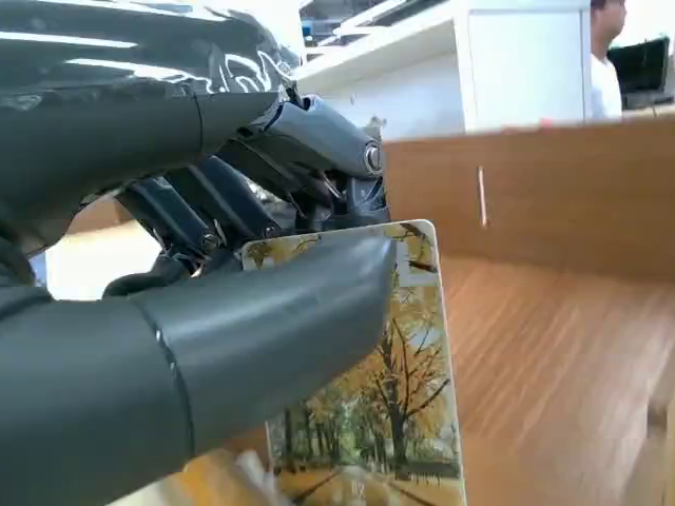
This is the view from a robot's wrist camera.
The spot at (636, 141) has a depth from the camera of 0.159 m.
The spot at (622, 134) has a depth from the camera of 0.161 m.
The spot at (398, 176) has a depth from the camera of 0.251 m.
The spot at (604, 144) has a depth from the camera of 0.167 m.
The spot at (481, 248) has a depth from the camera of 0.223 m.
